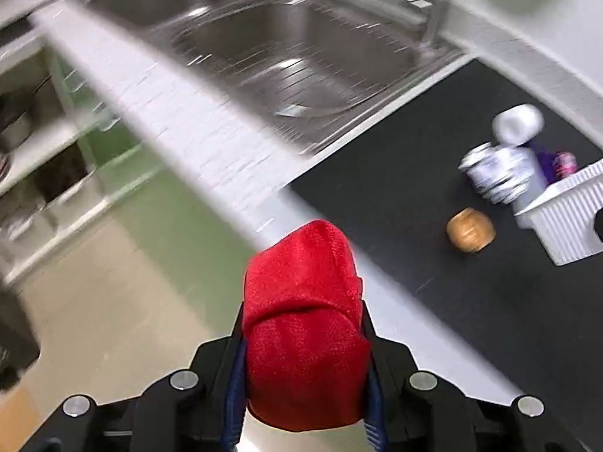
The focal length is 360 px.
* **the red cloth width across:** 3.0 centimetres
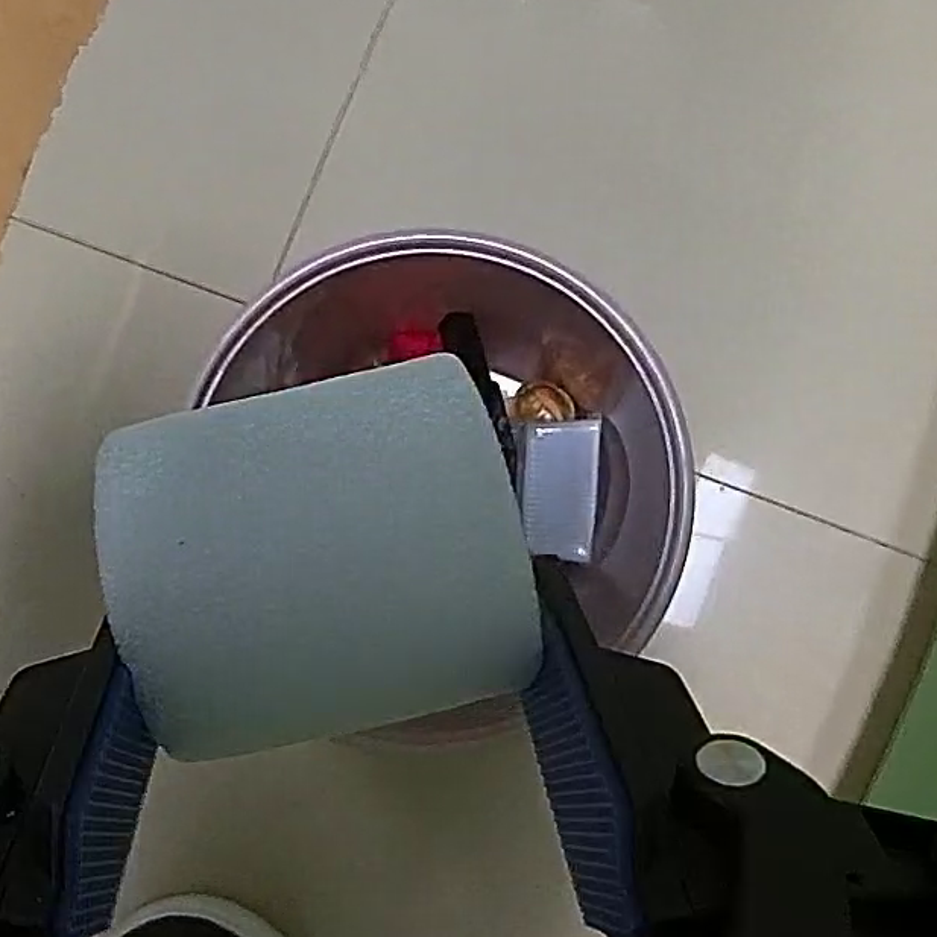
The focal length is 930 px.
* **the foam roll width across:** 4.6 centimetres
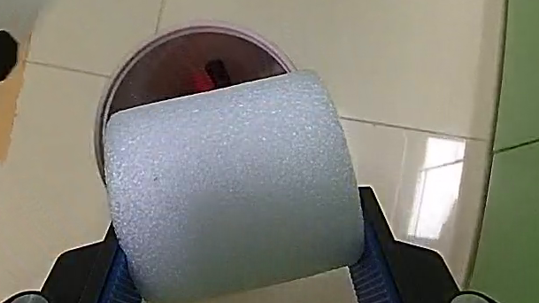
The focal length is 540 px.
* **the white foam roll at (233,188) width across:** 4.6 centimetres
